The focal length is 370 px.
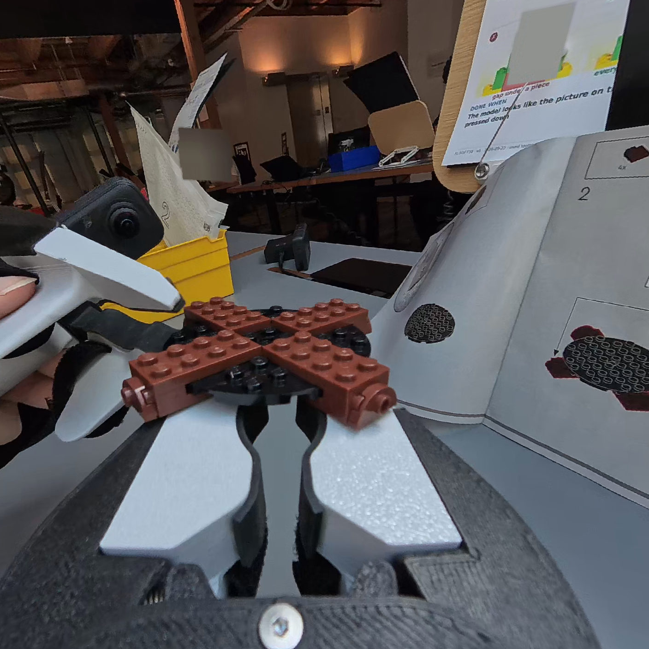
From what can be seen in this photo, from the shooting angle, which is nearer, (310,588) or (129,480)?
(129,480)

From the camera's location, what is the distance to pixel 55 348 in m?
0.168

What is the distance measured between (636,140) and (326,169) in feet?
9.190

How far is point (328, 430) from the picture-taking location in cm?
8.8

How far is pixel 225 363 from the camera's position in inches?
3.74

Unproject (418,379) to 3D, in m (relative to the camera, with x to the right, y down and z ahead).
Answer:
(0.063, 0.042, 0.266)

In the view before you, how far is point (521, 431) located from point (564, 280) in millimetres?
94

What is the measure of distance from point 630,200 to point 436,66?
5500 millimetres

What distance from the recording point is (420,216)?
7.677 feet

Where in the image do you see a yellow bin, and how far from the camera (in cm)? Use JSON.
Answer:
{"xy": [194, 267], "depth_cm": 56.4}

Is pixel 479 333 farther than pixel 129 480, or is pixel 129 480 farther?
pixel 479 333

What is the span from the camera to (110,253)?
12.1cm

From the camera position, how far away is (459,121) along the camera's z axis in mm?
396

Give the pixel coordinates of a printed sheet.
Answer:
[539, 46]

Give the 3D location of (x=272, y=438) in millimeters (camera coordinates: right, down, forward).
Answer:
(-42, 92, 279)

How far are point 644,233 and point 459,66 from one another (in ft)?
0.930

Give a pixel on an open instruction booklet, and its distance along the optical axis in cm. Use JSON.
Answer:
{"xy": [611, 310], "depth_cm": 21.3}

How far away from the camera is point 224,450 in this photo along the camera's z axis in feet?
0.257

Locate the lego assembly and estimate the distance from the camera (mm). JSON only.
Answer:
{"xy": [261, 348], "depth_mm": 101}

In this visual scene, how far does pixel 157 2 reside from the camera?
454.5 cm

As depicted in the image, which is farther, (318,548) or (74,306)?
(74,306)
